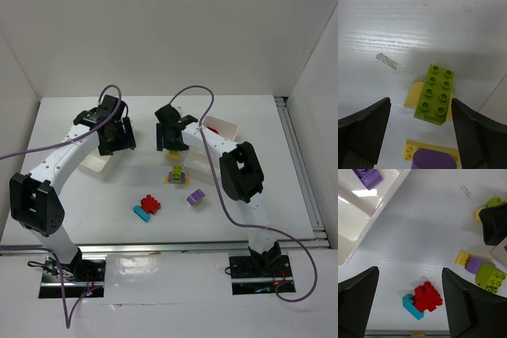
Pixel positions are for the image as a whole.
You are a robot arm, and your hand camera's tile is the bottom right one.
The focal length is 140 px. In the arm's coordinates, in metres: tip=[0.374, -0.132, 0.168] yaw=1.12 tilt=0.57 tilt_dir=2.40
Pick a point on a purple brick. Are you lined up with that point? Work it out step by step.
Purple brick: at (367, 176)
Where the gripper would land: (398, 238)
Offset right in the image ≈ -0.048 m
Offset up in the image ≈ 0.111 m
Image right, in the arm's axes = (cos(yaw), sin(yaw)) = (cos(1.12), sin(1.12)) = (0.436, 0.900)
Image up, in the arm's axes = (-sin(yaw), cos(yaw)) = (-0.900, 0.436)
Move = offset right × image right + offset up × image up = -0.048 × (0.436, 0.900) + 0.111 × (-0.900, 0.436) = (-0.121, 0.005) m
New position = tip + move = (0.374, -0.132) + (-0.121, 0.005) = (0.253, -0.127) m
Length of the move = √((-0.121)² + 0.005²) = 0.121 m
Lined up (within 0.02 m)? 0.121 ≥ 0.02, so no
